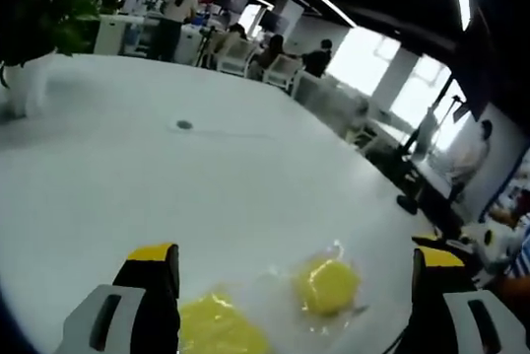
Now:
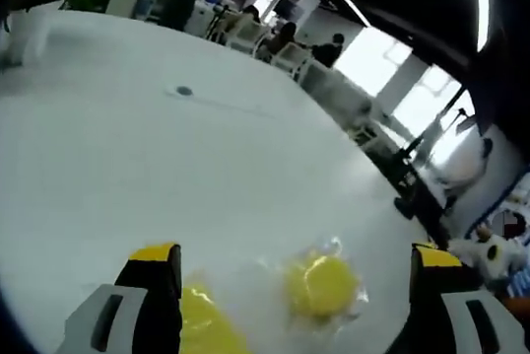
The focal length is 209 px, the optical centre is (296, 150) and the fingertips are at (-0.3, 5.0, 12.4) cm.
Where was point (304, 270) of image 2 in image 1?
[310, 274]
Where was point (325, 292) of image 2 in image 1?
[328, 292]
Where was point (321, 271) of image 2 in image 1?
[325, 274]
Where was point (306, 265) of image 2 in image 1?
[312, 269]
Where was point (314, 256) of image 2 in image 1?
[319, 261]
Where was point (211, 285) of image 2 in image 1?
[229, 294]
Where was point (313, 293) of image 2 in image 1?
[319, 293]
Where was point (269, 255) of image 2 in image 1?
[276, 264]
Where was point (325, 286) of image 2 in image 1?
[329, 287]
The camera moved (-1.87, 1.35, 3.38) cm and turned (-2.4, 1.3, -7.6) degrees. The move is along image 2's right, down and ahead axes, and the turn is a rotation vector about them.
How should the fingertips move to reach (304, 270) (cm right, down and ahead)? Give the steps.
In image 1: (310, 274)
Lens distortion: too large to triangulate
Estimated depth ≈ 20.0 cm
Right of the camera ≈ 0.9 cm
Down from the camera ≈ 13.0 cm
From the fingertips = (right, down, depth) - fingertips = (0.9, 13.0, 20.0) - (-0.3, 5.0, 12.4) = (1.2, 8.0, 7.6) cm
Between the fingers? no
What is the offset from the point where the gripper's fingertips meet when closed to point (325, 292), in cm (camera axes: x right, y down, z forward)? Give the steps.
In image 1: (328, 292)
Lens distortion: too large to triangulate
Estimated depth ≈ 18.4 cm
Right of the camera ≈ 3.1 cm
Down from the camera ≈ 15.0 cm
From the fingertips = (right, down, depth) - fingertips = (3.1, 15.0, 18.4) - (-0.3, 5.0, 12.4) = (3.4, 10.0, 6.0) cm
Between the fingers? no
